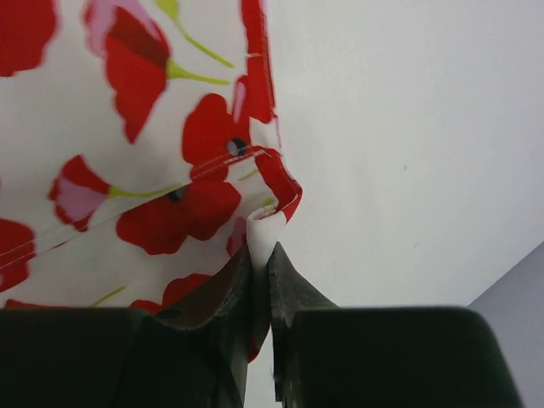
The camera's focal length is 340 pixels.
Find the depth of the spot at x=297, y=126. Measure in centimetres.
The camera is 17.5 cm from the spot at x=297, y=126.
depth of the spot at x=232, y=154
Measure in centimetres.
15.9 cm, roughly.
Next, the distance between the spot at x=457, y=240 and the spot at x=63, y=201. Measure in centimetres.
Just about 34.1 cm.
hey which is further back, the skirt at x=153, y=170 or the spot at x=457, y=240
The spot at x=457, y=240 is the farther one.
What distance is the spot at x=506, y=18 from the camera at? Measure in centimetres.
21.9 cm, roughly.
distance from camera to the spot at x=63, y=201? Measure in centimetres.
12.9 cm, roughly.
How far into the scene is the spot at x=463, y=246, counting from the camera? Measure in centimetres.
Roughly 35.1 cm.
